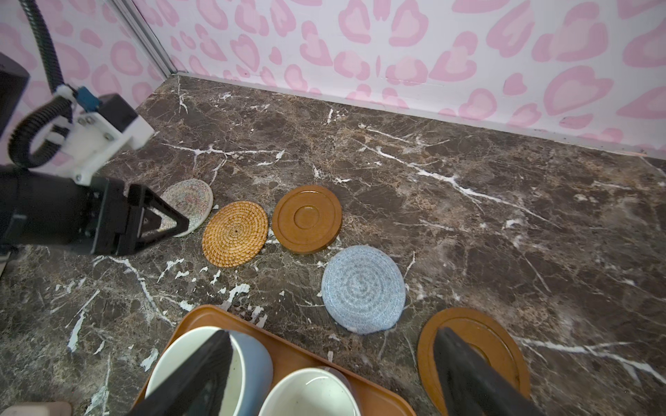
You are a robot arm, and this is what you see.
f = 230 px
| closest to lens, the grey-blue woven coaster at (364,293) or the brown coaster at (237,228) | The grey-blue woven coaster. |
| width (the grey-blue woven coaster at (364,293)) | 106 millimeters. |
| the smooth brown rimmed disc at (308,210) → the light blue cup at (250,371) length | 215 millimeters. |
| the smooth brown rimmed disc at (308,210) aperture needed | 106 millimeters. |
